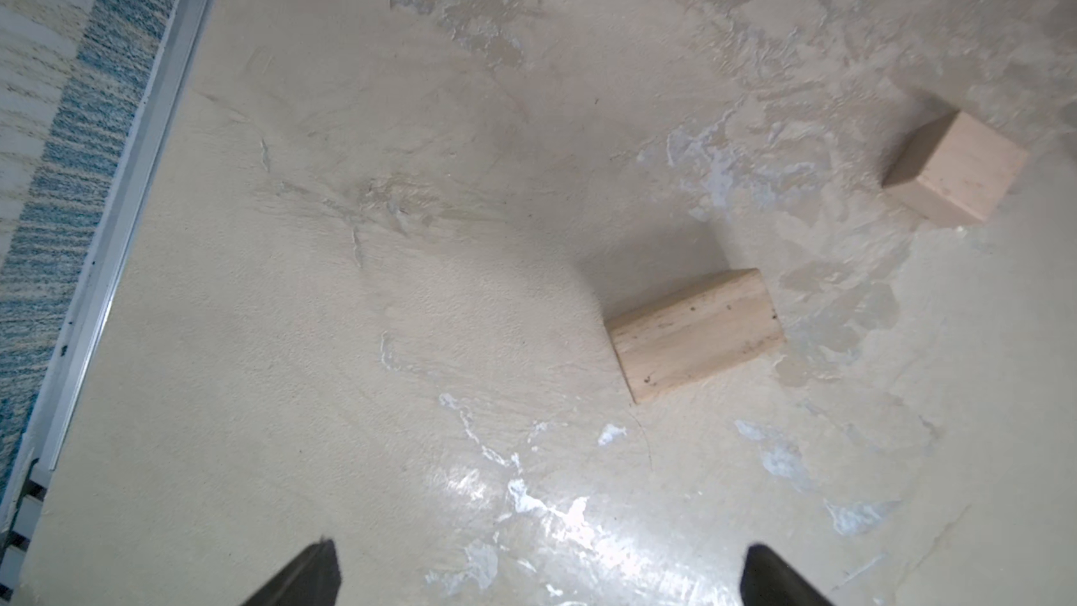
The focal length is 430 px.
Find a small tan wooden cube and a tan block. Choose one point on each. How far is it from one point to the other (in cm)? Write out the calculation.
Small tan wooden cube: at (957, 168), depth: about 16.0 cm
Tan block: at (714, 325), depth: about 15.9 cm
Offset in the image plane: about 10.6 cm
Depth offset = 16.0 - 15.9 = 0.1 cm
Straight-line distance = sqrt(offset in the image plane^2 + depth offset^2) = sqrt(10.6^2 + 0.1^2) = 10.6 cm
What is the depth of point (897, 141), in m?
0.181
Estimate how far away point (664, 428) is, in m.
0.190
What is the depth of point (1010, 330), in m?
0.176
